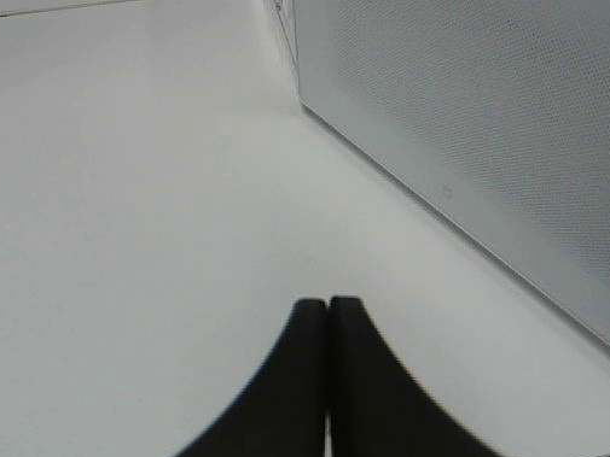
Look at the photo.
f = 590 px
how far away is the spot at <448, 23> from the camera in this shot 12.8 in.
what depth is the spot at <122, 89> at 22.9 in.
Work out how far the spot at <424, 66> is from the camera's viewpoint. 14.3 in.
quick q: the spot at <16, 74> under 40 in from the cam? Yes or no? Yes.
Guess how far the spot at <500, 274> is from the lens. 16.5 in.
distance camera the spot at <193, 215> 18.7 in.
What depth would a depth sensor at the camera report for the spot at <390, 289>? 16.5 in.
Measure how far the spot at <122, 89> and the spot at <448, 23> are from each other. 14.3 in.
